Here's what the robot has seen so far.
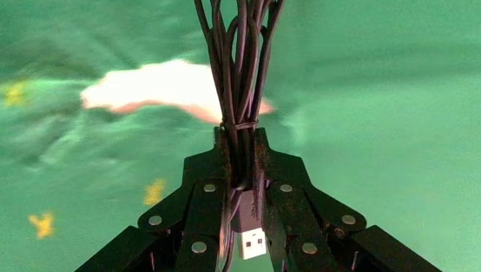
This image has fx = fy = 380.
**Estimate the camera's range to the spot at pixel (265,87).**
about 0.226 m

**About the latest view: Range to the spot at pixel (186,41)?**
about 0.209 m

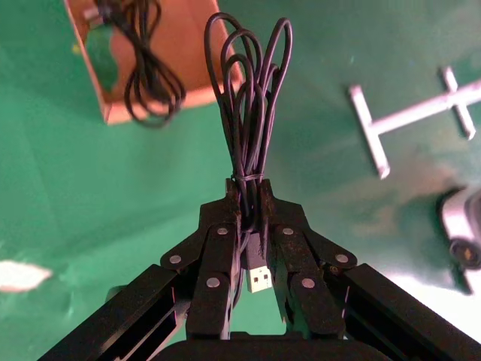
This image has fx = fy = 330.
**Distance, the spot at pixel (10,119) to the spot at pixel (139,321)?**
about 0.369 m

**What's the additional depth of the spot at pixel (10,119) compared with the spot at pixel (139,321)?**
about 0.269 m

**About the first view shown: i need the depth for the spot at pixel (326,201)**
about 0.111 m

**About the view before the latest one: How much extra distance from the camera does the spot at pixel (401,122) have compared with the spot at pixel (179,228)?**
about 0.154 m

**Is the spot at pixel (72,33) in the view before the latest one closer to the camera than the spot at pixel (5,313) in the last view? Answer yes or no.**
yes

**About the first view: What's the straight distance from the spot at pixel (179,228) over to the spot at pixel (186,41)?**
about 0.134 m

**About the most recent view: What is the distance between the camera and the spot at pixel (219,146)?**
about 0.469 m

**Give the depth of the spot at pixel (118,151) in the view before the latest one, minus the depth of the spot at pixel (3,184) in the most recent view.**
-0.127 m

